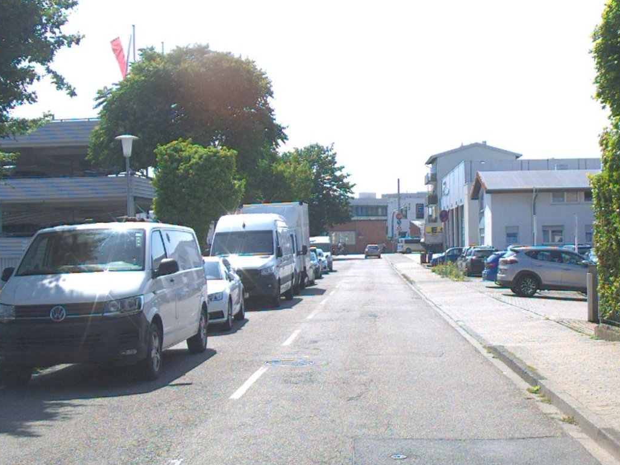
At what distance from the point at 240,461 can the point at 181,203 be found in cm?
3184

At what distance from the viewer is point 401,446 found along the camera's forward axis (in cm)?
766

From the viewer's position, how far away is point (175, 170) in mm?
38816

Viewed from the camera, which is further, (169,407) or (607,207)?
(607,207)

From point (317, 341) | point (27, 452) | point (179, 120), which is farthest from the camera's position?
point (179, 120)

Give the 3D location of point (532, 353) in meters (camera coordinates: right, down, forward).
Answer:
(3.14, 1.63, 13.50)

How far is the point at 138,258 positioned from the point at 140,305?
1889 millimetres

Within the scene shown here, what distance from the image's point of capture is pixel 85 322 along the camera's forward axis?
452 inches

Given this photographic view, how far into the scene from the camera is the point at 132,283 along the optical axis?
39.3 feet

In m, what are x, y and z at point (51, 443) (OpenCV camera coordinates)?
(-2.13, 1.66, 8.19)

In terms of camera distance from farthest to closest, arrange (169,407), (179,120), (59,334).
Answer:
(179,120), (59,334), (169,407)

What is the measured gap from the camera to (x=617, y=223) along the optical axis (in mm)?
14590

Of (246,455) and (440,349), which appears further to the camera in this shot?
(440,349)

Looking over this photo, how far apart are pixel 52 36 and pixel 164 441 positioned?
8843 millimetres

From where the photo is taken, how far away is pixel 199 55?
168ft

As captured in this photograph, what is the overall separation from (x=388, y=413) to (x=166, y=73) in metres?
41.8

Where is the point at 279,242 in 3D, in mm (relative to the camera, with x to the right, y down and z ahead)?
(-886, 273, 28686)

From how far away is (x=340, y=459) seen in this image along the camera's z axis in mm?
7270

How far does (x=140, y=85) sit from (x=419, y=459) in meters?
44.3

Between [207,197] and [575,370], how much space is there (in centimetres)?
2786

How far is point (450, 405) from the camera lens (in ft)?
31.9

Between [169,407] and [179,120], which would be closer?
[169,407]

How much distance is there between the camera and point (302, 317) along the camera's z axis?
23.0 metres
